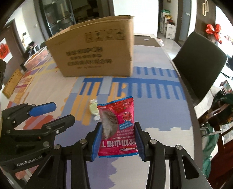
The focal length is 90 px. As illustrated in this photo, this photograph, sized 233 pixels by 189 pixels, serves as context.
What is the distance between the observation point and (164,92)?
198 millimetres

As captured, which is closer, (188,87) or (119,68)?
(119,68)

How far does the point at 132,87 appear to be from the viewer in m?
0.217

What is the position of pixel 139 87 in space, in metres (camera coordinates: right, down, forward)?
(0.055, -0.018, 0.215)

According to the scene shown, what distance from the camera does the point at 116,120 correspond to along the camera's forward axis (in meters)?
0.111

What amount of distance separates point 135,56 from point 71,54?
21.5cm

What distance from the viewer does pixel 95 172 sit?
0.112 m

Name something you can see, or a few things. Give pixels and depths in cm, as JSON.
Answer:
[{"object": "red packet", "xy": [119, 128], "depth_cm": 10.7}, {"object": "desk", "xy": [161, 109], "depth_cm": 17.4}]

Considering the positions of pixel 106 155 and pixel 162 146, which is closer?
pixel 162 146

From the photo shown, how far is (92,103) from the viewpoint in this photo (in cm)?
19.3

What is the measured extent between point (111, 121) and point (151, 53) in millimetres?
314

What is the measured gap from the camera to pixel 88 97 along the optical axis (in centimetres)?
21.4

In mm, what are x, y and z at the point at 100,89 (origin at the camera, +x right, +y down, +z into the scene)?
(-38, -12, 224)

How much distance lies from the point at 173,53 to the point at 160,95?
223.4cm

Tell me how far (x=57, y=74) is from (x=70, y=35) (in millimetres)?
209

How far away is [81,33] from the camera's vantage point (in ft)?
0.491

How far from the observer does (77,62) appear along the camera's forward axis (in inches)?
8.60

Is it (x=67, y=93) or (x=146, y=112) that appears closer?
(x=146, y=112)
